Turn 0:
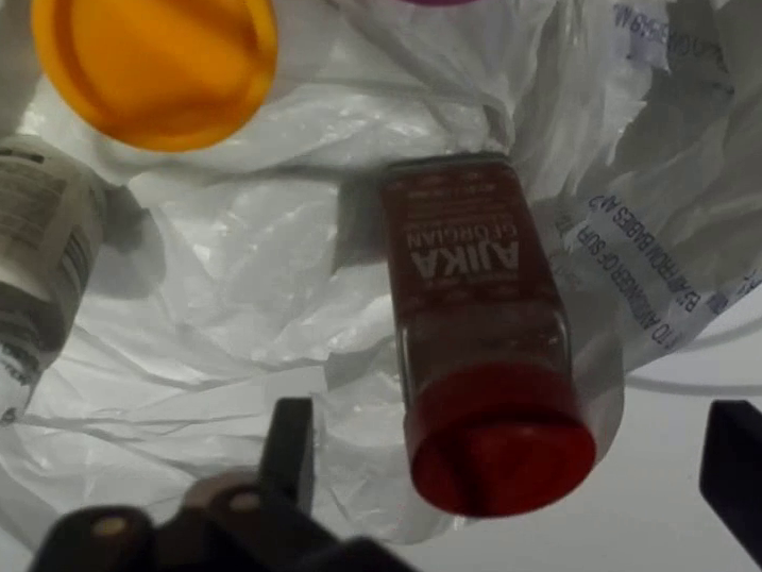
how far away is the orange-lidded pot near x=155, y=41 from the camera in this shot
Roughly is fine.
167 mm
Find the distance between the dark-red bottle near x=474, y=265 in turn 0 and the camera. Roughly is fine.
203 mm
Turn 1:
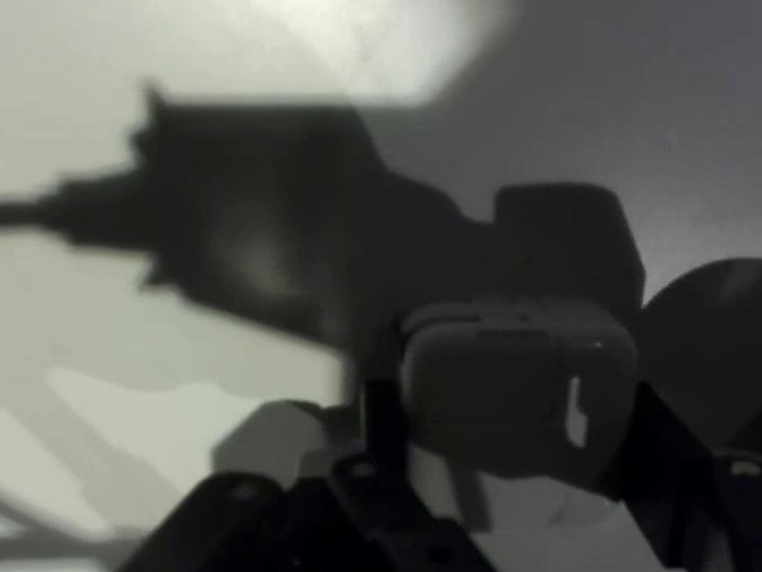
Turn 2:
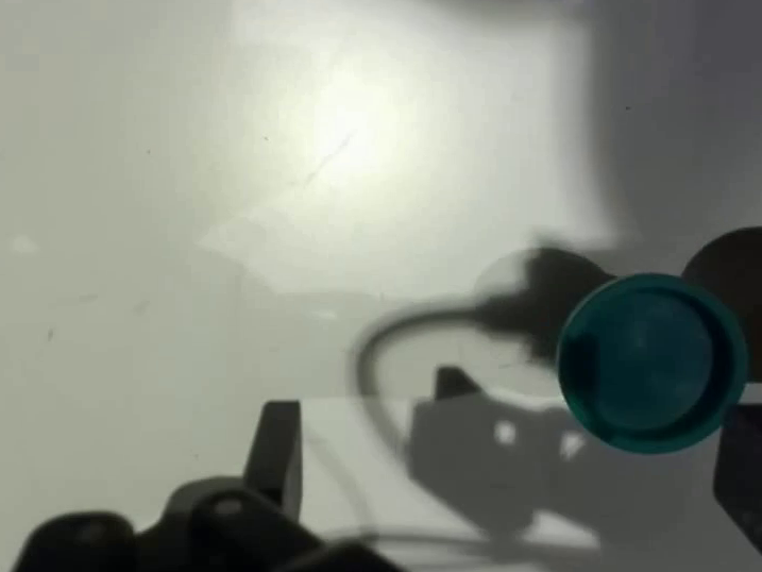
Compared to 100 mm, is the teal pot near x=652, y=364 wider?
no
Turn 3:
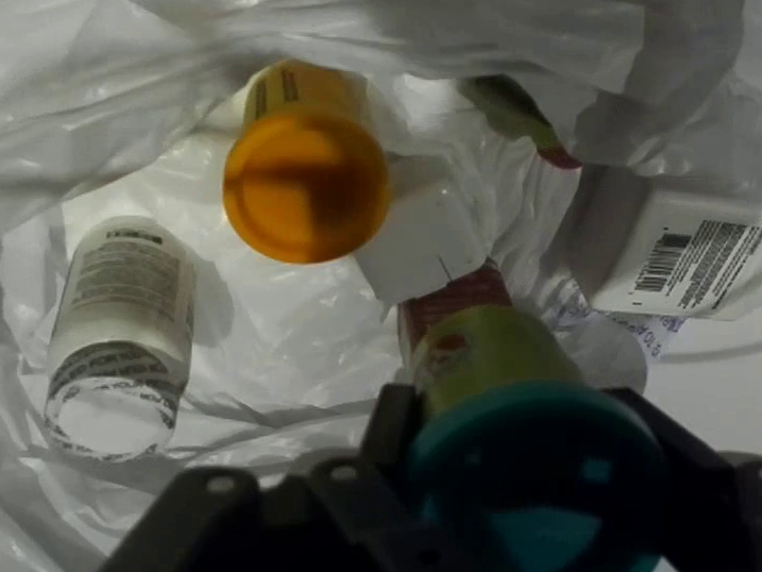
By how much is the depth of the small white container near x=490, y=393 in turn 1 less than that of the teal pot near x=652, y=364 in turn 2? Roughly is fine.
75 mm
